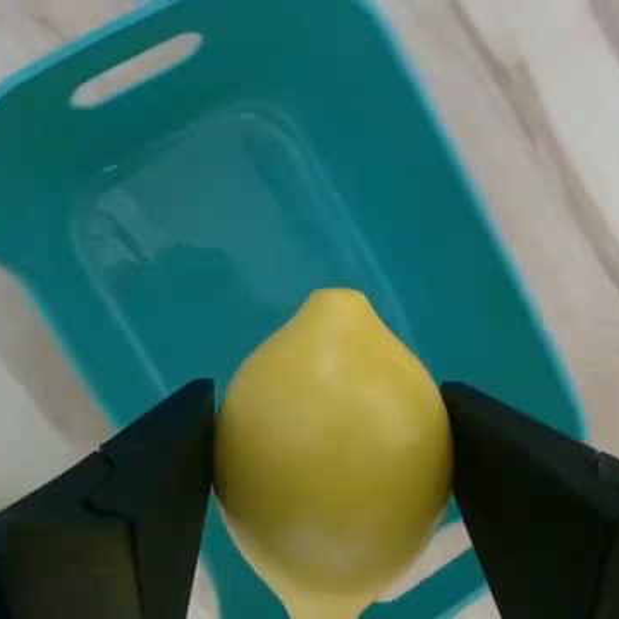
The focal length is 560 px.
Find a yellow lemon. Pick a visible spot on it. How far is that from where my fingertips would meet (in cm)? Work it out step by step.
Where the fingertips would meet: pixel (337, 411), depth ≈ 11.0 cm
Yellow lemon: pixel (334, 423), depth ≈ 8.6 cm
Ahead = object depth − fingertip depth = 8.6 − 11.0 = -2.4 cm
Right of the fingertips ≈ -0.3 cm
Down from the fingertips ≈ -0.2 cm
Distance = √(ahead² + right² + down²) = √((-2.4)² + (-0.3)² + (-0.2)²) = 2.4 cm
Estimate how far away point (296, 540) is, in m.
0.086
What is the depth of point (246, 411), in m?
0.092
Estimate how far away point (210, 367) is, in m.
0.183
